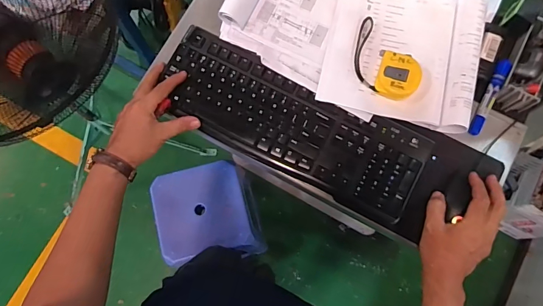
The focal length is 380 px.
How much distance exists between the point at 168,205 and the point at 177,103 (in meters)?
0.591

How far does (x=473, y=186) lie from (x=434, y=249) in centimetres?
11.0

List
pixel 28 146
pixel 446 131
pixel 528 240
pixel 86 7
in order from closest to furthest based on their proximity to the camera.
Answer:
pixel 446 131
pixel 86 7
pixel 528 240
pixel 28 146

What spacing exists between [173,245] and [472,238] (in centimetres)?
83.0

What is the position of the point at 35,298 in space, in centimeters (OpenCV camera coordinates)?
(-28.4, 17.5, 45.2)

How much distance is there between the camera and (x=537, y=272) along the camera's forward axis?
138.7 centimetres

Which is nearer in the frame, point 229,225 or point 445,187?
point 445,187

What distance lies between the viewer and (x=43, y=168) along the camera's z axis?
1778 mm

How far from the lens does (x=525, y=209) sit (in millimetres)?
1341

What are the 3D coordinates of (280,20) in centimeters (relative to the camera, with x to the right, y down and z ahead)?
(1.6, -22.6, 64.1)

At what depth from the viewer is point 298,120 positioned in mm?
604

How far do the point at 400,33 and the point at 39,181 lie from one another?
1.789 metres

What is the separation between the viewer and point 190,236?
1107 mm

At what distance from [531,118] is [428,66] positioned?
219 mm

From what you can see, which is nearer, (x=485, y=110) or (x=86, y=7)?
(x=485, y=110)

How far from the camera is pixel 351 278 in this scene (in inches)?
64.32

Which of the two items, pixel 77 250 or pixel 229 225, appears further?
pixel 229 225

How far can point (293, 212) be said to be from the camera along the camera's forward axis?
5.322ft

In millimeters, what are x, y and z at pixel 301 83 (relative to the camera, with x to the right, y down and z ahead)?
(49, -113, 617)

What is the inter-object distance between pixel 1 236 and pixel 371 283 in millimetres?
1703

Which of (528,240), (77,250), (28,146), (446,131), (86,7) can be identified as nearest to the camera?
(77,250)

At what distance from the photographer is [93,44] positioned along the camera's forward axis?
3.578ft

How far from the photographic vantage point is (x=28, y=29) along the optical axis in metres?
0.836
